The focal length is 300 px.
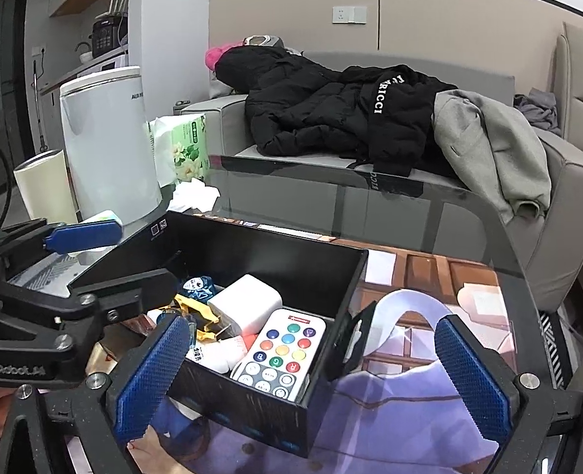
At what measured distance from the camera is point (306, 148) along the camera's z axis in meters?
0.86

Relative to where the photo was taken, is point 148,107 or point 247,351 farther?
point 148,107

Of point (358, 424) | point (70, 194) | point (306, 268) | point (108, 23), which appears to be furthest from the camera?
point (108, 23)

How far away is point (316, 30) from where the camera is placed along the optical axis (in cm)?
125.3

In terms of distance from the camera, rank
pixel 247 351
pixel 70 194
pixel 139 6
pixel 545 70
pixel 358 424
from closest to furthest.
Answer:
pixel 358 424 → pixel 247 351 → pixel 70 194 → pixel 545 70 → pixel 139 6

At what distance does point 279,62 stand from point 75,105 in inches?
36.64

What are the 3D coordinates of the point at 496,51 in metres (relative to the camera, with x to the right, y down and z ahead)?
(0.907, -0.844, 0.916)

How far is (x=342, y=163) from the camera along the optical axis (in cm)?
82.2

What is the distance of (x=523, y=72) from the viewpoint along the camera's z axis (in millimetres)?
895

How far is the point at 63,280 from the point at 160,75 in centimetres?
141.0

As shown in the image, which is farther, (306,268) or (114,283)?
(306,268)

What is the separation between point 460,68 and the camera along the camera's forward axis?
0.99 m

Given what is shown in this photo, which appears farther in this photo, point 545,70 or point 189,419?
point 545,70

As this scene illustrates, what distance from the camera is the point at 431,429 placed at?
146 mm

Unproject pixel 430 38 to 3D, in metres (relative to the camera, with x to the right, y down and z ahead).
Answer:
(0.622, -0.918, 1.047)

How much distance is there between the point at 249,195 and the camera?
1.522ft

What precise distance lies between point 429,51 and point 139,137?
1.31 metres

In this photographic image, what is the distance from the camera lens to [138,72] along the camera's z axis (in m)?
0.34

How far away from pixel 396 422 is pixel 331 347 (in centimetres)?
8.5

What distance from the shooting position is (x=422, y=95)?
2.240 ft

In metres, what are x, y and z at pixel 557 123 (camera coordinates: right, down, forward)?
(1.086, -0.472, 0.793)

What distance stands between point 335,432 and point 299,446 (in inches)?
1.33

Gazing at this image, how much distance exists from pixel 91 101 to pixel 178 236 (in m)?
0.24
